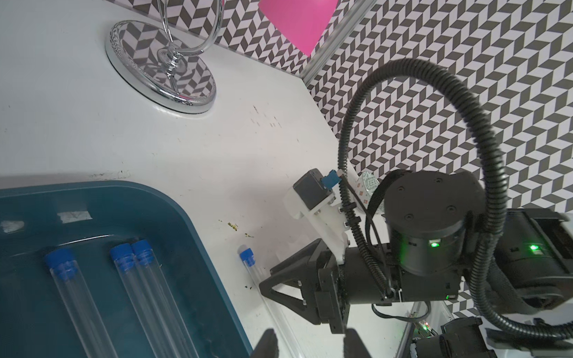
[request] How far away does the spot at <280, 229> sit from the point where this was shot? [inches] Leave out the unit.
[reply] 14.8
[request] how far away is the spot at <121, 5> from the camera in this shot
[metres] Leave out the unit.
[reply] 0.418
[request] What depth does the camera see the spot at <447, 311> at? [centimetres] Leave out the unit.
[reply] 60.5
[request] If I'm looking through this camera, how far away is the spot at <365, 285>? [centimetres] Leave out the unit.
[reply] 21.6
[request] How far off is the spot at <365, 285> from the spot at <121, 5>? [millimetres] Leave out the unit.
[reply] 536
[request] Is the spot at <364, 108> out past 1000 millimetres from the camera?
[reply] No
